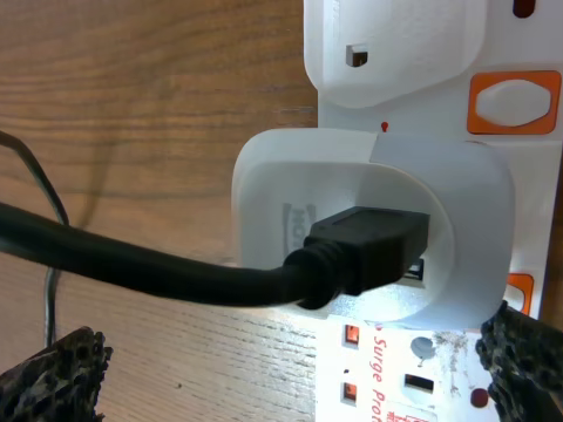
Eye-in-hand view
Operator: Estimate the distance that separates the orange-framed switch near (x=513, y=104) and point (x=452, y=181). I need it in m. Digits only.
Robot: 0.037
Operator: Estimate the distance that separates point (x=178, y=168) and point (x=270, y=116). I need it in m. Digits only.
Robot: 0.054
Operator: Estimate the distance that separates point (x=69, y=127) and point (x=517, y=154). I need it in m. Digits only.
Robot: 0.210
